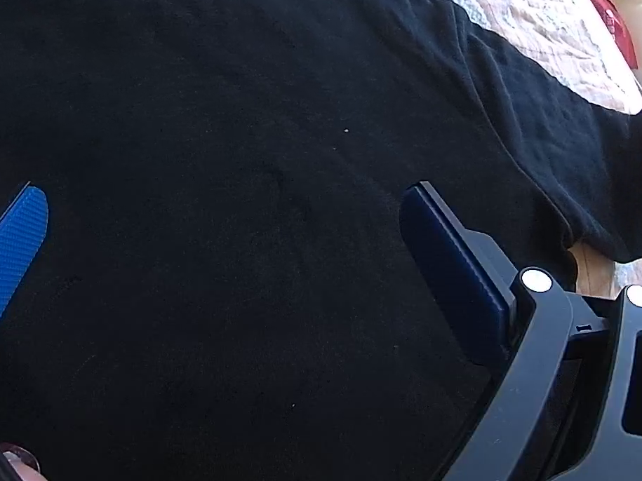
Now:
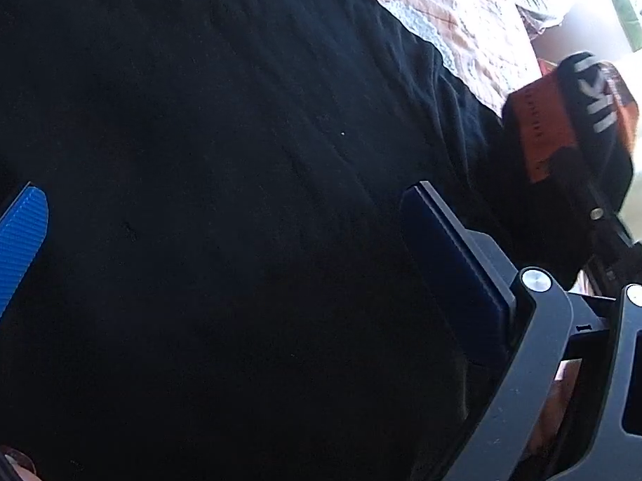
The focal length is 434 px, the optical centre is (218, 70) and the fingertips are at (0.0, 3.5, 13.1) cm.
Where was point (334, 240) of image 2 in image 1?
[332, 254]
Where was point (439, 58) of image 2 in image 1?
[463, 15]
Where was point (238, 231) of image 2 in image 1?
[199, 269]
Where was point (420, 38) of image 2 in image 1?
out of view
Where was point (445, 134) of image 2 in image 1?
[484, 100]
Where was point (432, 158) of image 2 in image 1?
[471, 133]
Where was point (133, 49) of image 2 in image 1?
[60, 89]
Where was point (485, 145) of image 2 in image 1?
[540, 102]
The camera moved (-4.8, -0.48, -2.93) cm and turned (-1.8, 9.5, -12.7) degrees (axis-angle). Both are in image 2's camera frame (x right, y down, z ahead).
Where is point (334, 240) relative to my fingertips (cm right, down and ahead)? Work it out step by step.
Same point in image 1: (332, 254)
Lens distortion: large, but it mostly cancels out here
Corrected for the turn = (332, 254) rotated by (1.8, -9.5, 12.7) degrees = (217, 246)
Parallax in x = 217 - 334 = -117 px
Pixels from centre = 217 - 218 = -1 px
Depth = (focal length × move right - pixels from centre × move ahead) / parallax = (434 × (-4.8) - (-1) × (-2.93)) / (-117) = (-2083.2 - 2.93) / (-117) = -2086.13 / (-117) = 17.8 cm
Right of the camera ≈ 5.2 cm
Down from the camera ≈ 7.6 cm
Offset = (right, down, depth) - fingertips = (5.2, 7.6, 17.8) - (0.0, 3.5, 13.1) = (5.2, 4.1, 4.7) cm
Between the fingers? no
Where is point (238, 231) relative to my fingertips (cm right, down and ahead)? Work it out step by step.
Same point in image 1: (199, 269)
Lens distortion: large, but it mostly cancels out here
Corrected for the turn = (199, 269) rotated by (1.8, -9.5, 12.7) degrees = (84, 241)
Parallax in x = 84 - 238 = -154 px
Pixels from centre = 84 - 218 = -134 px
Depth = (focal length × move right - pixels from centre × move ahead) / parallax = (434 × (-4.8) - (-134) × (-2.93)) / (-154) = (-2083.2 - 392.62) / (-154) = -2475.82 / (-154) = 16.1 cm
Right of the camera ≈ 0.8 cm
Down from the camera ≈ 6.3 cm
Offset = (right, down, depth) - fingertips = (0.8, 6.3, 16.1) - (0.0, 3.5, 13.1) = (0.8, 2.8, 3.0) cm
Between the fingers? no
